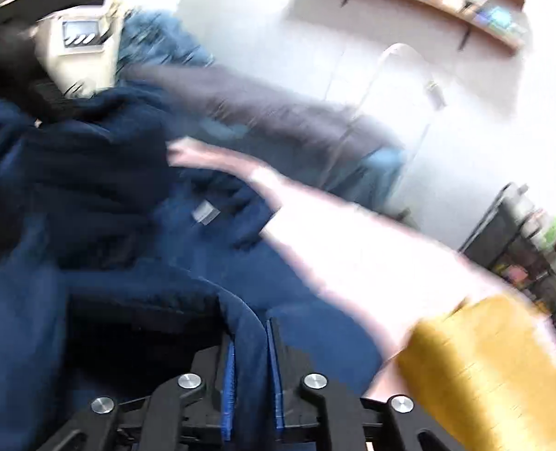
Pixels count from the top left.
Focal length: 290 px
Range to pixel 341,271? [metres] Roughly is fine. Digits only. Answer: 0.39
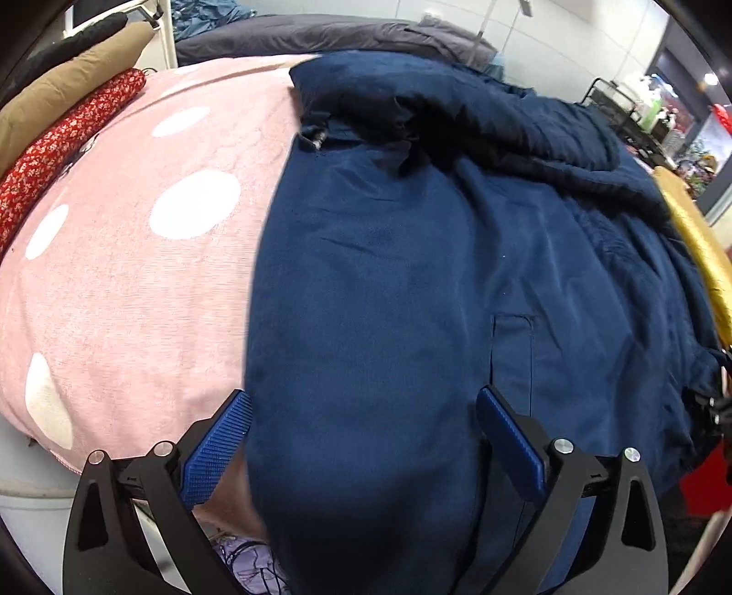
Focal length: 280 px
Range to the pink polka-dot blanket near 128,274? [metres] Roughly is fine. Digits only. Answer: 0.12
